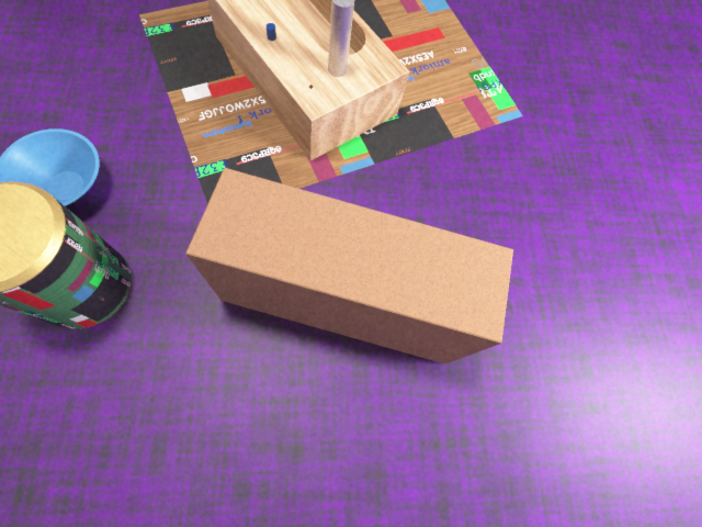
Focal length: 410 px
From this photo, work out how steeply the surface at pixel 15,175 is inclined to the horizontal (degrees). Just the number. 51
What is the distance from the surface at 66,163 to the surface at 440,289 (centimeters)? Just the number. 36
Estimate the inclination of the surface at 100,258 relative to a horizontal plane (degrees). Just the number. 90
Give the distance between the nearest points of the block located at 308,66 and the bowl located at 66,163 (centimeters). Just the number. 16
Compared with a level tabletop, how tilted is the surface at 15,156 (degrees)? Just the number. 56
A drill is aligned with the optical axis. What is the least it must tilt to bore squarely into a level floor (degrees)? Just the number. 21
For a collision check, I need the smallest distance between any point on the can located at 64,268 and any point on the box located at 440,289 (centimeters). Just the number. 8
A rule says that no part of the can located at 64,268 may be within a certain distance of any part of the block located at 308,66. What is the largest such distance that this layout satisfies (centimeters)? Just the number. 19
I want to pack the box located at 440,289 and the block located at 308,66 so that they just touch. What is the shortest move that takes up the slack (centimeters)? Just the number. 10
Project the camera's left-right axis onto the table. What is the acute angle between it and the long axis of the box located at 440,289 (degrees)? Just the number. 15
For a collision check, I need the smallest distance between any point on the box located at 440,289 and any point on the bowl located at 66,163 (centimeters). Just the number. 13
